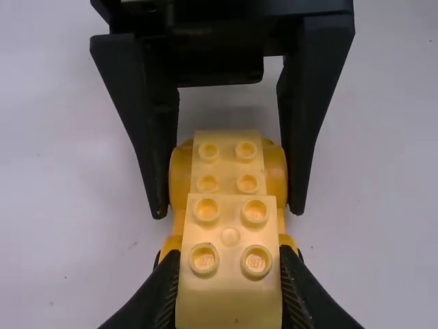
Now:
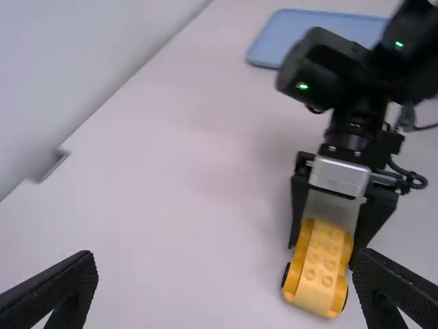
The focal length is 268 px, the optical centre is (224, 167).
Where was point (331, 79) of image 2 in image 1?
moved
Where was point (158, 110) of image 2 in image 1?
out of view
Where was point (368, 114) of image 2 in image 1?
moved
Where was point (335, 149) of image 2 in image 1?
moved
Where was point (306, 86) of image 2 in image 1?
moved
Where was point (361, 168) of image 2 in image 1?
moved
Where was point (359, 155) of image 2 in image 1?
moved
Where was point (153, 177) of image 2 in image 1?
out of view
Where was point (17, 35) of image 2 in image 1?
out of view
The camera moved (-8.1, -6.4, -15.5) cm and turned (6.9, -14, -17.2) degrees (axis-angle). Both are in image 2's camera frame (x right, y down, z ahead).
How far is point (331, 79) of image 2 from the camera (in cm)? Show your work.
Same point in image 1: it moved, so can't triangulate
Estimated depth: about 24.5 cm
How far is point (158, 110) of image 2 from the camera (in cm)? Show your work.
Same point in image 1: out of view, so can't triangulate
Estimated depth: about 47.6 cm
